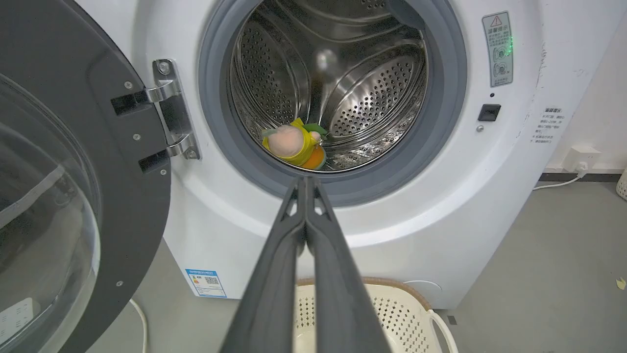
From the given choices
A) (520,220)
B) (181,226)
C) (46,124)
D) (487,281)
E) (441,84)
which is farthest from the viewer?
(520,220)

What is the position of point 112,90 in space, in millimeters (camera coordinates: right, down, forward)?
(-203, -83, 241)

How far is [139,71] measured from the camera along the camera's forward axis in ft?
0.95

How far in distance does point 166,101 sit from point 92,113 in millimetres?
95

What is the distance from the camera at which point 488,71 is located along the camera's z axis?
10.74 inches

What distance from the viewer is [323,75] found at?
65.9 cm

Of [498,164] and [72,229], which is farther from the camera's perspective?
[498,164]

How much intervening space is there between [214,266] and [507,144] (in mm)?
546

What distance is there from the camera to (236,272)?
0.50 meters

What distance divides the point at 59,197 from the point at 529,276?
3.104ft

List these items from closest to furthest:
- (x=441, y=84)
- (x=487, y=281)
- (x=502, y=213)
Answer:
(x=441, y=84) → (x=502, y=213) → (x=487, y=281)

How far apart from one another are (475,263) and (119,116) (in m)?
0.58

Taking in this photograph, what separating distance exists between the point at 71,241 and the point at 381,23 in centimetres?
69.4

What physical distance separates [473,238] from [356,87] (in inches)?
18.63

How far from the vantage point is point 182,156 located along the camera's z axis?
0.36 metres

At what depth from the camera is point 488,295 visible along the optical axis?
57.7cm

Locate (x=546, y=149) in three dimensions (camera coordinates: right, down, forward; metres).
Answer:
(0.309, -0.028, 0.298)

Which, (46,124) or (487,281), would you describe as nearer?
(46,124)

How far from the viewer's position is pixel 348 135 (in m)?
0.75

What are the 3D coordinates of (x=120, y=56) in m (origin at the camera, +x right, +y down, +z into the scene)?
(-0.195, -0.119, 0.241)

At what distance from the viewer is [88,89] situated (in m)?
0.22

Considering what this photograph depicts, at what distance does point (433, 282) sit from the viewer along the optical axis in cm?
47.1
